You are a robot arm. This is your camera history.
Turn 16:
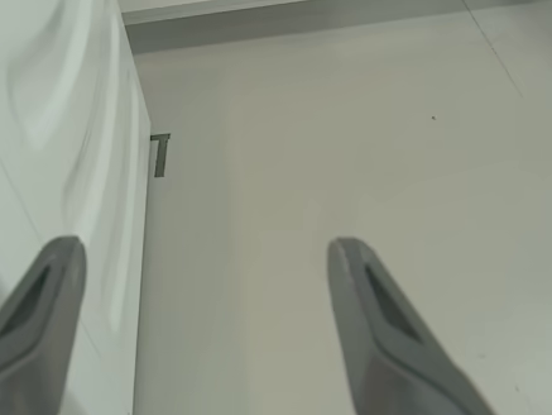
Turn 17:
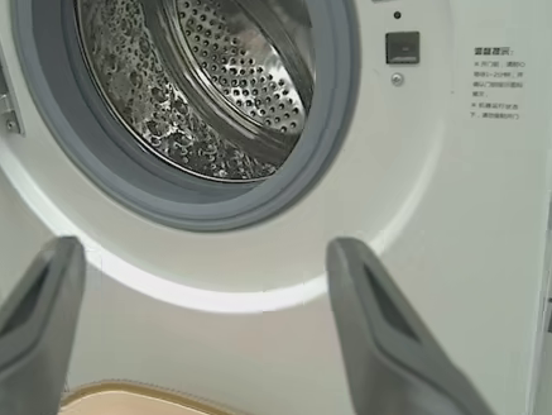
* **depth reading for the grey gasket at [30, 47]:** 565 millimeters
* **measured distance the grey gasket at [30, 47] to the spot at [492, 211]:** 425 millimeters
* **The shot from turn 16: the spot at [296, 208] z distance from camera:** 693 millimeters
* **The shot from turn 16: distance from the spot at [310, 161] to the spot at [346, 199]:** 79 millimeters
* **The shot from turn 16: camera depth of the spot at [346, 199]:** 700 millimeters
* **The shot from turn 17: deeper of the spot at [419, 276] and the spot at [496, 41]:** The spot at [419, 276]
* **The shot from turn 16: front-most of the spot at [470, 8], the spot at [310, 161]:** The spot at [310, 161]
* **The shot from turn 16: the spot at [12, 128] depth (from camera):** 325 millimeters
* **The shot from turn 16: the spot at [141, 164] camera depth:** 714 millimeters
